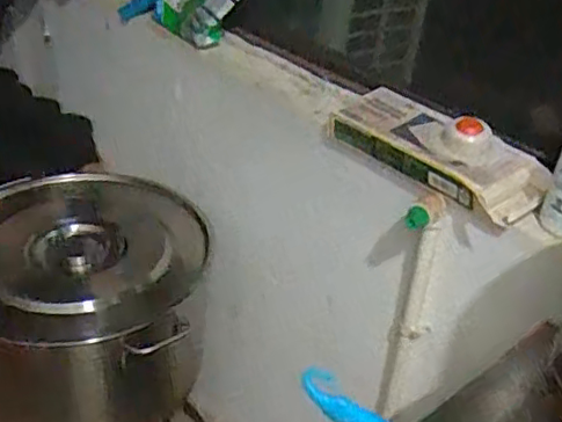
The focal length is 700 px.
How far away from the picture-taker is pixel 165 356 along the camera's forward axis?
116.6cm

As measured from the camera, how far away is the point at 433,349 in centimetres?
102.9

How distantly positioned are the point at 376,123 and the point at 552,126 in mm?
266

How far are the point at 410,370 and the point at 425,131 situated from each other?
36.5 centimetres

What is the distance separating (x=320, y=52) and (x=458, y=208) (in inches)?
28.09

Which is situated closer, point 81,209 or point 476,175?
point 476,175

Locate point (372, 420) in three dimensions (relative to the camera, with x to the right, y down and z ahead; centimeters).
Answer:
(7.3, 16.7, 55.7)

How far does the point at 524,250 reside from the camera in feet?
2.896

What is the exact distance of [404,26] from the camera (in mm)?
1694

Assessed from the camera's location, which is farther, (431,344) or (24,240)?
(24,240)

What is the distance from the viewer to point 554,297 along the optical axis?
2.991 ft

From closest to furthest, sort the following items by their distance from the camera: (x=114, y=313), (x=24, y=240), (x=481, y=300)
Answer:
(x=481, y=300)
(x=114, y=313)
(x=24, y=240)

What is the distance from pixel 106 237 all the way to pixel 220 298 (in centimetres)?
25.4

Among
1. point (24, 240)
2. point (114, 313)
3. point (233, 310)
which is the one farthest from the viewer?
point (233, 310)

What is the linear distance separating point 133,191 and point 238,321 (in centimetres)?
32.6

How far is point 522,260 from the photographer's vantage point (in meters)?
0.885

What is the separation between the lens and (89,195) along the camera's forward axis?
1.304 m

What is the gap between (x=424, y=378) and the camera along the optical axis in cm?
104.7

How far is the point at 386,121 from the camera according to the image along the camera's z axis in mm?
973

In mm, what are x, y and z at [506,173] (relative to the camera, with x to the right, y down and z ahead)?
(289, -48, 893)

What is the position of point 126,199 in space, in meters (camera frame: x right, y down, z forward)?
(-0.294, -0.021, 1.337)

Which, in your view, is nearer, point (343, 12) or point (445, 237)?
point (445, 237)

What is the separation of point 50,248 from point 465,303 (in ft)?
2.350
